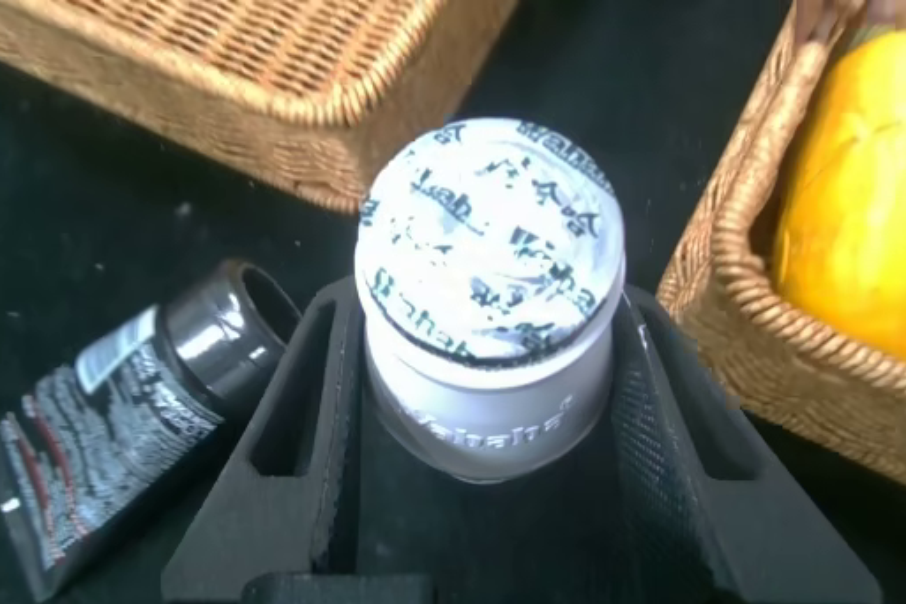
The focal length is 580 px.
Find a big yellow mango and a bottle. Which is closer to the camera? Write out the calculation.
Big yellow mango: at (892, 228), depth ≈ 16.1 cm
Bottle: at (488, 265), depth ≈ 8.3 cm
Depths: 8.3 < 16.1
Closer to the camera: bottle
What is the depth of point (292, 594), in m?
0.061
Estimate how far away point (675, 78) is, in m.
0.240
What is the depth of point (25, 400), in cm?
20.5
